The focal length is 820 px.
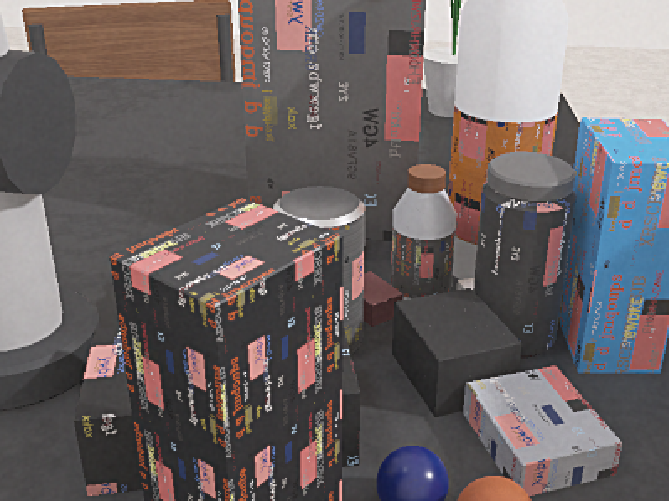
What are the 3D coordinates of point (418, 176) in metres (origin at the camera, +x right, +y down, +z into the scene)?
(0.067, -0.058, 0.645)

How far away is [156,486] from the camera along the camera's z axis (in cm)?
40.5

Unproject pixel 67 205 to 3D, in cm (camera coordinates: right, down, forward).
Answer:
(-27.8, -4.8, 88.0)

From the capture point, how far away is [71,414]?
580 millimetres

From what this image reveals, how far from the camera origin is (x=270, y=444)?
0.377 metres

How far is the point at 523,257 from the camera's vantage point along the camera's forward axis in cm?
58.4

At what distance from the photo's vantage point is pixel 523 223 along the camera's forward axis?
572mm

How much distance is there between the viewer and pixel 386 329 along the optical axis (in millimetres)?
669

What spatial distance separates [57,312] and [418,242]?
0.276 metres

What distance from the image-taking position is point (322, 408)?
0.403m

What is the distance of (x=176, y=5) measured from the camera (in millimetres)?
1764

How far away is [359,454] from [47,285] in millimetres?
251

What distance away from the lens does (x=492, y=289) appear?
609 millimetres

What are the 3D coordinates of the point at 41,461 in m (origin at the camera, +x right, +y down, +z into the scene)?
(-0.186, 0.134, 0.540)

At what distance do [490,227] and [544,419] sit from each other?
0.145 meters
